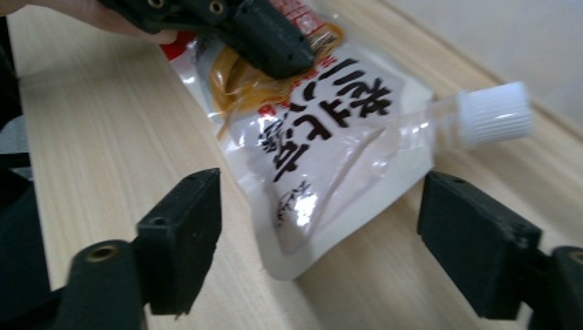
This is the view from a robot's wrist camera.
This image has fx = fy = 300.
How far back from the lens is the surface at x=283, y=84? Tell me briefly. 0.139 meters.
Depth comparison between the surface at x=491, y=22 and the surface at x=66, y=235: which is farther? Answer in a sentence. The farther one is the surface at x=66, y=235.
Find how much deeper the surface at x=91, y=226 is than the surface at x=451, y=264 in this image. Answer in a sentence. The gap is 0.078 meters.
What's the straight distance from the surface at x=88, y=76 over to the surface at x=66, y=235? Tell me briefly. Straight line: 0.119 meters.
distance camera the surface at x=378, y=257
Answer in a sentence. Its depth is about 0.111 meters.
